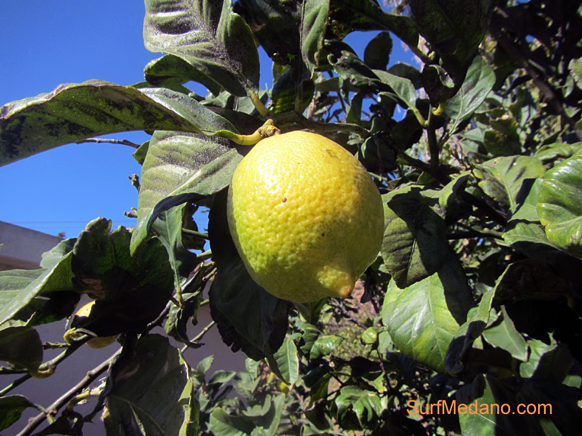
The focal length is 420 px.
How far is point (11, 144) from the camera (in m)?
0.155
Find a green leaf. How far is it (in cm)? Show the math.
Pixel: (242, 296)
Endpoints: (215, 196), (274, 369)
Apparent size = sqrt((274 - 215)^2 + (369 - 196)^2) = 183 px
Real size ≈ 9.2 cm
Distance from the camera = focal length * real size / apparent size = 420 * 9.2 / 183 = 21.1 cm
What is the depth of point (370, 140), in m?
0.233
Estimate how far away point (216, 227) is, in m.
0.209
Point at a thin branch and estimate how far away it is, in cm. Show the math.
Pixel: (322, 125)
Endpoints: (275, 117), (369, 132)
Apparent size = sqrt((369 - 275)^2 + (132 - 117)^2) = 95 px
Real size ≈ 4.8 cm
Distance from the camera = focal length * real size / apparent size = 420 * 4.8 / 95 = 21.2 cm
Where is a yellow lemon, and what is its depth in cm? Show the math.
Pixel: (304, 216)
Endpoints: (276, 135), (332, 295)
Apparent size = sqrt((332 - 276)^2 + (295 - 135)^2) = 170 px
Real size ≈ 6.6 cm
Distance from the camera = focal length * real size / apparent size = 420 * 6.6 / 170 = 16.3 cm
